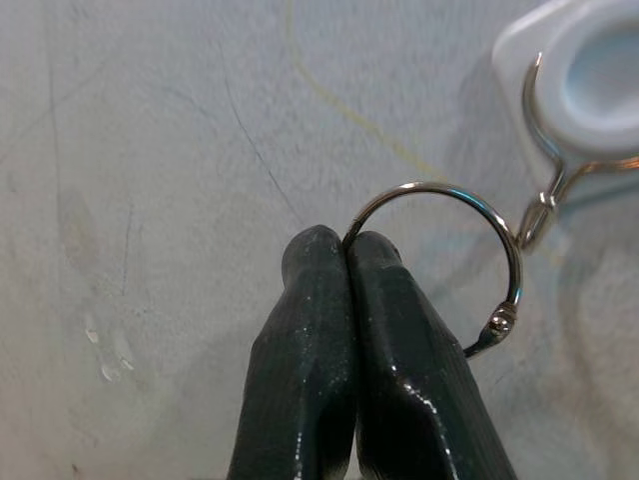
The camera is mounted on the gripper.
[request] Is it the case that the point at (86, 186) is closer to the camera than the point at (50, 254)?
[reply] yes
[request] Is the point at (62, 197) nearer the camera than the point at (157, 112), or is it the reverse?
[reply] the point at (157, 112)
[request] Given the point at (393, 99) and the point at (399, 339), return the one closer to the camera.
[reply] the point at (399, 339)
